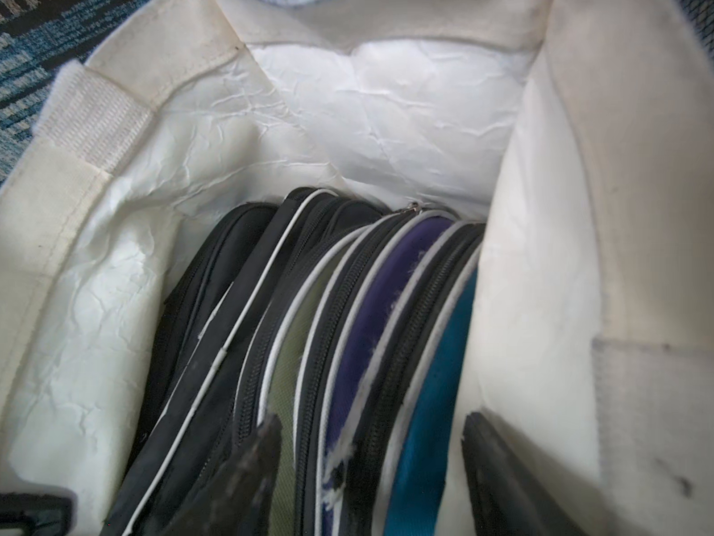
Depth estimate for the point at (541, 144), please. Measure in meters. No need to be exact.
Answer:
0.08 m
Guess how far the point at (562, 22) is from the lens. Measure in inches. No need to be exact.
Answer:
3 in
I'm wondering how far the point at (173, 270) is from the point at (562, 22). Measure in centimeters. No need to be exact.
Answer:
22 cm
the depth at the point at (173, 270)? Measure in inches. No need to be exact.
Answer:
8 in
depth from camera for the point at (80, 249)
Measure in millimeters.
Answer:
159 mm
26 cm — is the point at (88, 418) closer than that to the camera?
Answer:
Yes
